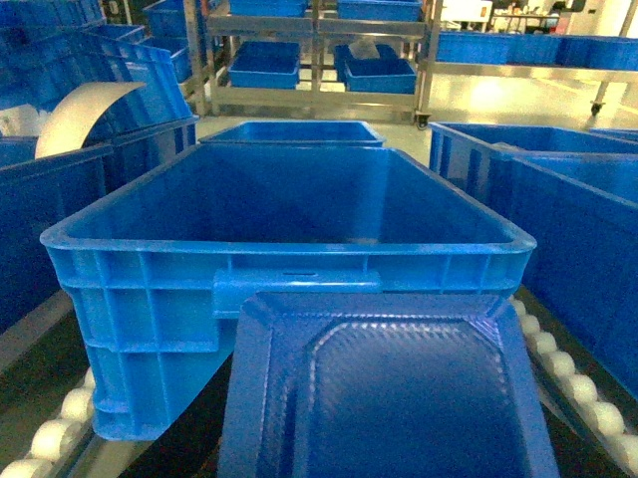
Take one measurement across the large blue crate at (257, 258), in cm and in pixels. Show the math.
Physical size: about 33.9 cm
Edges: (81, 330), (447, 183)
Apparent size = sqrt((447 - 81)^2 + (330 - 183)^2) = 394 px
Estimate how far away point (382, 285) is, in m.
0.255
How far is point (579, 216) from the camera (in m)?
0.433
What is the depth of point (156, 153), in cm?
80.0
